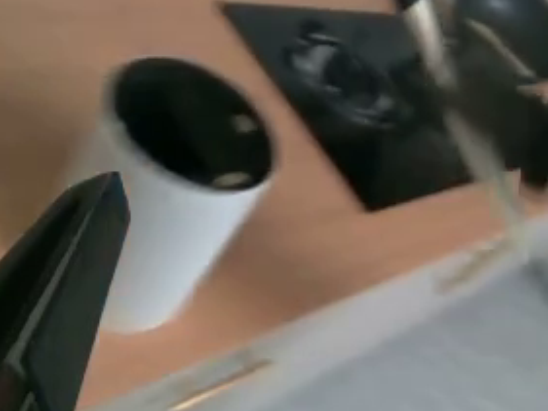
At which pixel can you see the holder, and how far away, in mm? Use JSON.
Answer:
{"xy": [172, 201], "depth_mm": 407}

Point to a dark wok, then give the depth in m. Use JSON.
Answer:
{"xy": [513, 18], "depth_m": 1.119}

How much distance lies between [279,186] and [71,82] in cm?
24.8

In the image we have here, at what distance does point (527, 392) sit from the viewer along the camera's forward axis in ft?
6.552

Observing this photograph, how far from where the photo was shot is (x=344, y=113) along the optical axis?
2.961 ft

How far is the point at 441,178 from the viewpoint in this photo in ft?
3.065

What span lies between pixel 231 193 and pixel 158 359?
0.608 ft

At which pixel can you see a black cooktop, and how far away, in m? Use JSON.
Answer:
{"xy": [357, 113], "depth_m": 0.920}

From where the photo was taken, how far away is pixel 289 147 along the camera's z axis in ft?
2.608

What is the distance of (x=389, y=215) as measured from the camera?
0.818 meters

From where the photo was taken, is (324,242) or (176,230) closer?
(176,230)

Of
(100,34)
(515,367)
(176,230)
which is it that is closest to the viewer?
(176,230)

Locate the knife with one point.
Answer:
(426, 36)

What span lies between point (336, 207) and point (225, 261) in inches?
7.68

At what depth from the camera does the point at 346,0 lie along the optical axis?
113.4 cm

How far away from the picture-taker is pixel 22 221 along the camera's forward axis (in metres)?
0.550

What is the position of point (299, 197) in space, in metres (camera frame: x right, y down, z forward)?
(0.029, -0.008, 0.747)

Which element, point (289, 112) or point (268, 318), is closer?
point (268, 318)

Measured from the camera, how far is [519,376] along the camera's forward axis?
2008 millimetres

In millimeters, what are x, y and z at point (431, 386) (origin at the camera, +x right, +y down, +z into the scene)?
(447, 517, 1777)

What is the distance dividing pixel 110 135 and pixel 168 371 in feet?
0.737
